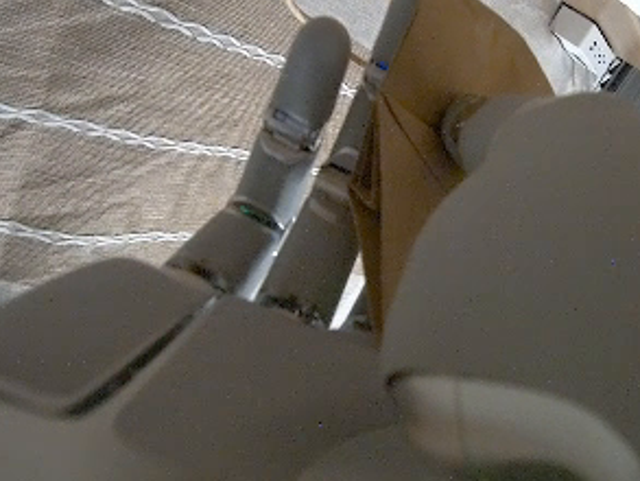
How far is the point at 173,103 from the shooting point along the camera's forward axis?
18.77 inches

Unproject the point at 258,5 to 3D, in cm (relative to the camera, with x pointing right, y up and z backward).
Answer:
(-5.1, 19.8, -45.9)

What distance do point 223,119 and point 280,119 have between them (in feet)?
1.293

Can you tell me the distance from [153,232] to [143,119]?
0.118m

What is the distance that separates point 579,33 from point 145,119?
26.27 inches

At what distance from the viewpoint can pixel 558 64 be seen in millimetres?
811

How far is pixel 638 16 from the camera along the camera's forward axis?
1.744 ft

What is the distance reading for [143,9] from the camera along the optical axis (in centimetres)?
42.3

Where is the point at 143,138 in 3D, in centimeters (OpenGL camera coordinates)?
(-15.1, 8.6, -48.3)

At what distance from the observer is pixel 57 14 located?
40.4 cm

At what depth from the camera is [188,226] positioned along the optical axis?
56.1 cm

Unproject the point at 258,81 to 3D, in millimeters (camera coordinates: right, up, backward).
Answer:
(-55, 145, -501)

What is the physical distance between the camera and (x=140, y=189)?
51.1 cm

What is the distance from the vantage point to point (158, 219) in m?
0.540

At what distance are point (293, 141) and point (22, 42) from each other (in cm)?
36.1

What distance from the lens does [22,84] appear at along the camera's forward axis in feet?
1.386
